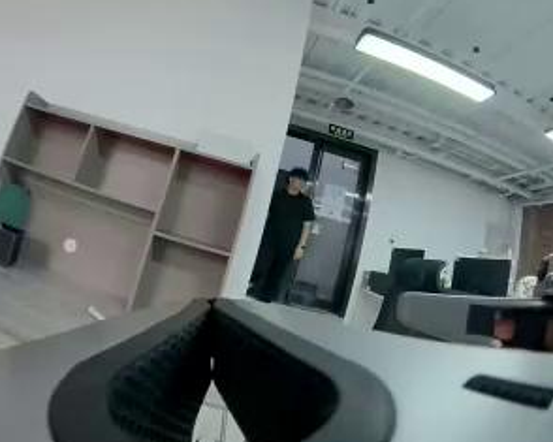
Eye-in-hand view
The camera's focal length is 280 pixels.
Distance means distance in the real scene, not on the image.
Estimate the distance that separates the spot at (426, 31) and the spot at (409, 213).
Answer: 270.7 centimeters
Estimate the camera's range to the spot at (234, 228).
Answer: 98.6 centimeters
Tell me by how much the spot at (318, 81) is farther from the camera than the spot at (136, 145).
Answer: 191.6 centimeters
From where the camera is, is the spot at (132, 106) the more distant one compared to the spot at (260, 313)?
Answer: yes
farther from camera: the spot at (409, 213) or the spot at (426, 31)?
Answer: the spot at (409, 213)
